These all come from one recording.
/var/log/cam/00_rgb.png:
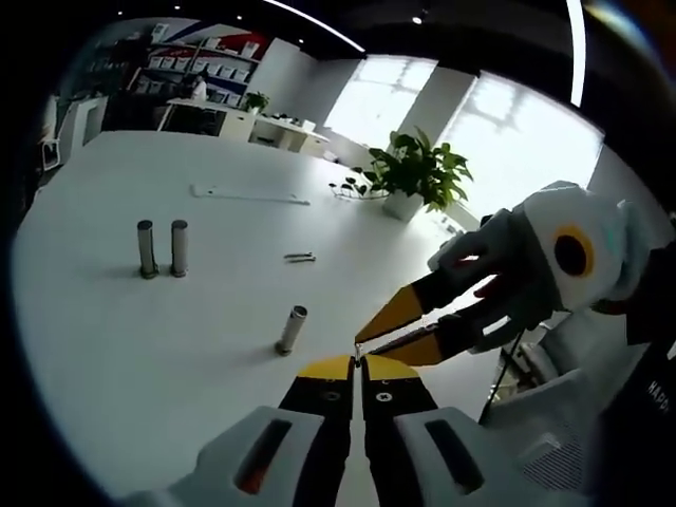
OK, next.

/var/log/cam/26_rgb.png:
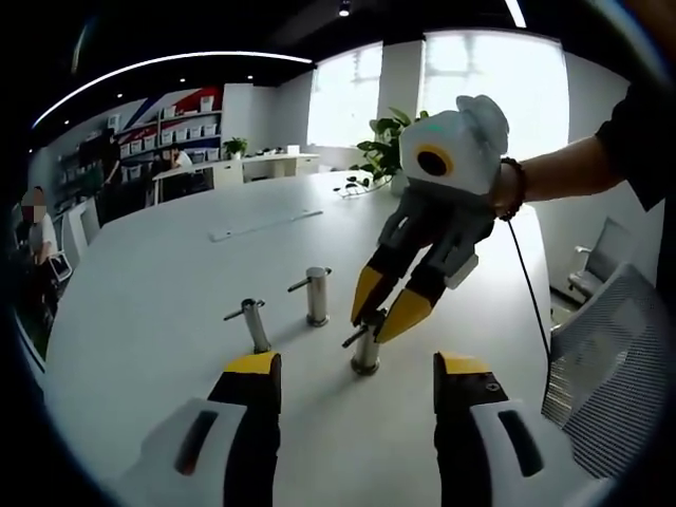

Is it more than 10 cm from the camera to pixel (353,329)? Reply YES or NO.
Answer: YES
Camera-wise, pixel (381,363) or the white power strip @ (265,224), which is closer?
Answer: Pixel (381,363) is closest.
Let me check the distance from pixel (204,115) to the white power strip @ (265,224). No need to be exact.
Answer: Somewhere around 539 cm.
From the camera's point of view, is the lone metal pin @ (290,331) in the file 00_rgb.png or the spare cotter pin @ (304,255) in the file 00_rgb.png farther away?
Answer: It's the spare cotter pin.
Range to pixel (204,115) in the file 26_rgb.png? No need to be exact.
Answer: 349 cm or so.
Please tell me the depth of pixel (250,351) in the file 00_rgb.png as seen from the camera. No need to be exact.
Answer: Close to 19 cm.
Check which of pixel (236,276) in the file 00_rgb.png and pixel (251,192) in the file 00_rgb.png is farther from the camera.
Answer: It's pixel (251,192) in the file 00_rgb.png.
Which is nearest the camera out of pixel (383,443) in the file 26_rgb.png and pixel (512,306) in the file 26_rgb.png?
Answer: Pixel (383,443) in the file 26_rgb.png, by the look of it.
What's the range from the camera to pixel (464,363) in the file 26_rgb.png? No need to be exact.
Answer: Approximately 9 cm.
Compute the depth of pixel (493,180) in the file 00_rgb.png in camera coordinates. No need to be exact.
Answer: I'd say 205 cm.
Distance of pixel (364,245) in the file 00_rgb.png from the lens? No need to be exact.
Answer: Somewhere near 51 cm.
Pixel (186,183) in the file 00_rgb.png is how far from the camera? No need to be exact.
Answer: It's about 36 cm away.
